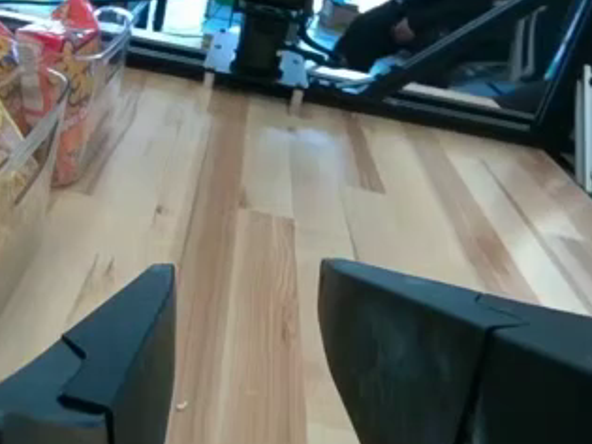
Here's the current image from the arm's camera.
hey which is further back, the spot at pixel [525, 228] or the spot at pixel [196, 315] spot at pixel [525, 228]
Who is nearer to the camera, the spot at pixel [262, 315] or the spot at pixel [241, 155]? spot at pixel [262, 315]
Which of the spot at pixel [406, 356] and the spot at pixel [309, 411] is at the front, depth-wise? spot at pixel [406, 356]
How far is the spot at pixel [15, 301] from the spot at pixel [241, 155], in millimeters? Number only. 294
